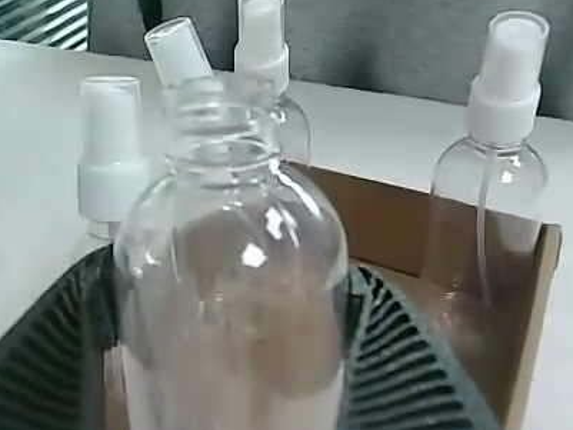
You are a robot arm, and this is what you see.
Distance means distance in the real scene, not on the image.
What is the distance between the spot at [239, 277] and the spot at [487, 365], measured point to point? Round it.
~20 centimeters
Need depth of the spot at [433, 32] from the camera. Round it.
It's about 45 centimeters away.
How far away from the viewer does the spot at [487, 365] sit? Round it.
The depth is 28 centimeters.
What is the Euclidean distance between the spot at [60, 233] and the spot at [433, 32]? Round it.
28 centimeters or so.
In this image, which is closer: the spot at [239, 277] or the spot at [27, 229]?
The spot at [239, 277], I think.
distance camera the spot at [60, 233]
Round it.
It's 36 centimeters away.
